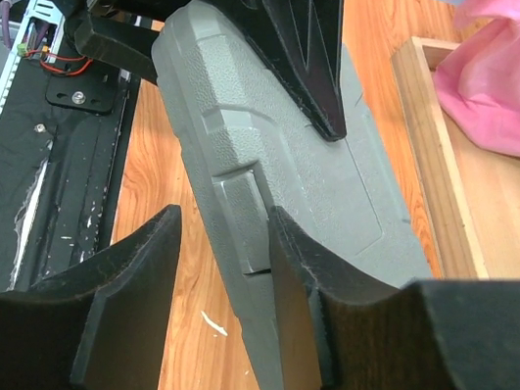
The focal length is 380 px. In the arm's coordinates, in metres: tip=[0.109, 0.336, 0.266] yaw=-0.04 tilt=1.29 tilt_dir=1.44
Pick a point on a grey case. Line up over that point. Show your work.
Grey case: at (255, 155)
Spot straight below the gripper: (212, 226)
Error right in the picture ≈ 0.009 m
Error up in the picture ≈ 0.022 m
Picture right, in the arm's axes = (cos(yaw), sin(yaw)) = (cos(-0.04), sin(-0.04)) = (0.999, -0.040)
Picture up, in the arm's axes = (-sin(yaw), cos(yaw)) = (0.040, 0.999)
Move = error right * picture right + error up * picture up = 0.009 * (0.999, -0.040) + 0.022 * (0.040, 0.999) = (0.010, 0.022) m
Goal = tip + move = (0.109, 0.336) + (0.010, 0.022) = (0.119, 0.358) m
Distance to move = sqrt(0.010^2 + 0.022^2) = 0.024 m
Lined up before moving (within 0.02 m)? 0.024 >= 0.02, so no
